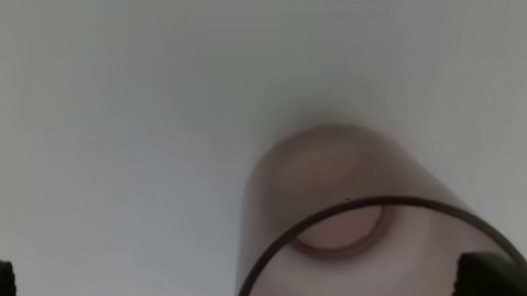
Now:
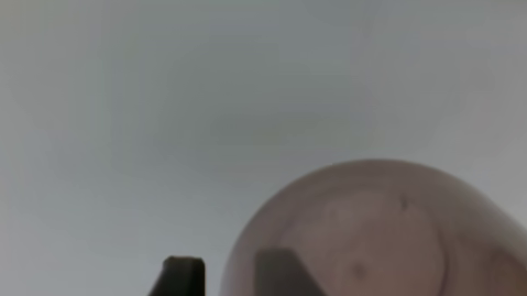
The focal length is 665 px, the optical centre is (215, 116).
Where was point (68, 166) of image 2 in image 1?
[59, 45]
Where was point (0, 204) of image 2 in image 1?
out of view
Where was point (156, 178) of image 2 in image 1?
[141, 55]
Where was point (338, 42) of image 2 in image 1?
out of view
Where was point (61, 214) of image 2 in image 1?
[53, 89]
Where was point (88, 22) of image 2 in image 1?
out of view
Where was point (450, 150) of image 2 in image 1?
[410, 24]
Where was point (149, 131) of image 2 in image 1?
[133, 11]
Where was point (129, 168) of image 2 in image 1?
[115, 46]
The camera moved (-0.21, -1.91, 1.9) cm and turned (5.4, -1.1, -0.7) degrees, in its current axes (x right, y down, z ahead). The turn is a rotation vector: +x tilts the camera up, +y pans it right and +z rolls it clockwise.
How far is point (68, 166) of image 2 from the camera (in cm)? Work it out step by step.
Same point in image 1: (59, 45)
Lens distortion: small
Corrected for the turn = (59, 45) rotated by (-5.4, 1.1, 0.7) degrees = (74, 106)
Disparity in y = 106 − 166 = -60 px
Pixels from centre = 106 − 116 = -10 px
Depth = (focal length × move down − pixels from centre × move ahead) / disparity = (665 × (-1.91) − (-10) × 1.9) / (-60) = (-1270.15 − (-19)) / (-60) = -1251.15 / (-60) = 20.9 cm
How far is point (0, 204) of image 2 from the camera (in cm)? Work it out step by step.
Same point in image 1: out of view, so can't triangulate
Depth ≈ 21.3 cm
